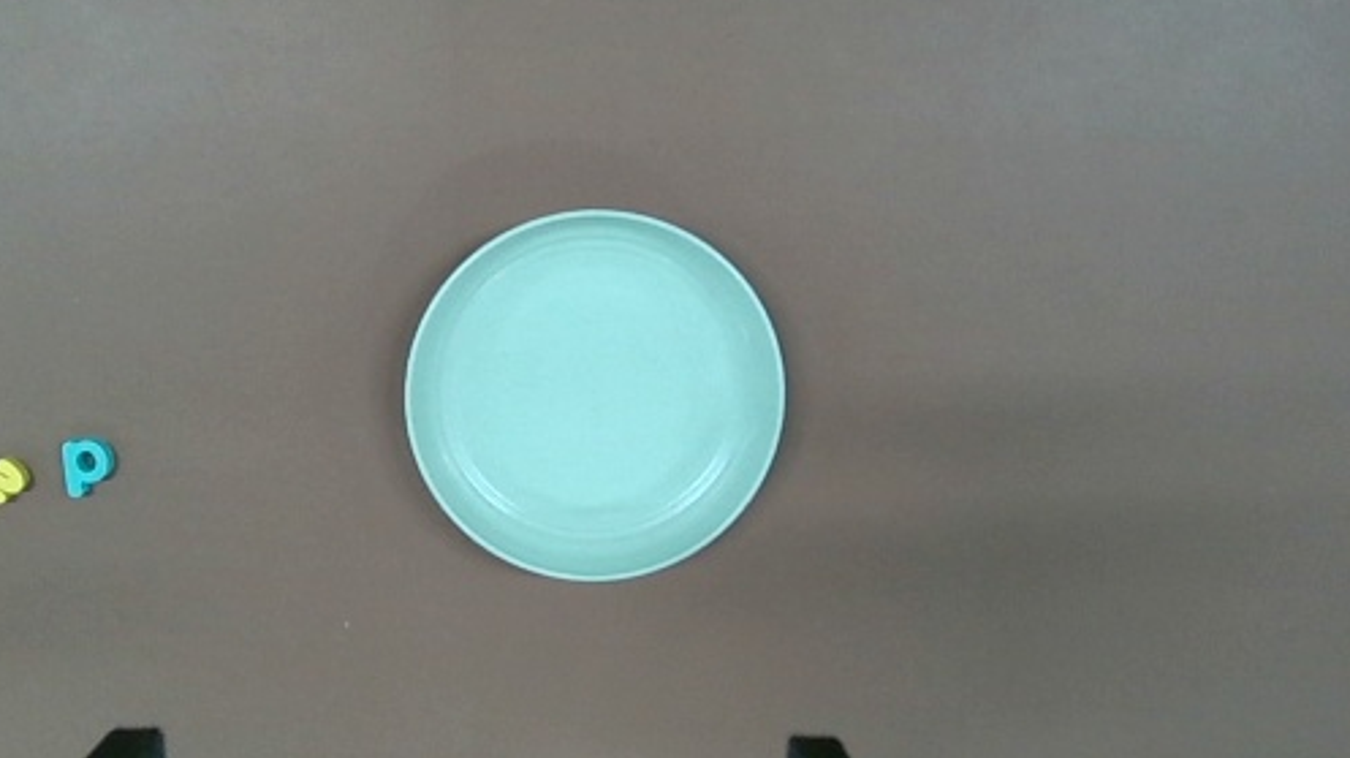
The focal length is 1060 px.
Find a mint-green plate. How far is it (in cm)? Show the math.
Position in the image: (593, 384)
Endpoints: (406, 395), (783, 395)
Apparent size = 783 − 406 = 377 px
True size ≈ 19.8 cm
Depth = focal length × true size / apparent size = 1060 × 19.8 / 377 = 55.7 cm
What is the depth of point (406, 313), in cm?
56.6
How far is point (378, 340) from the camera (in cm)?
56.8
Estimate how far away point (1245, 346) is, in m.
0.57
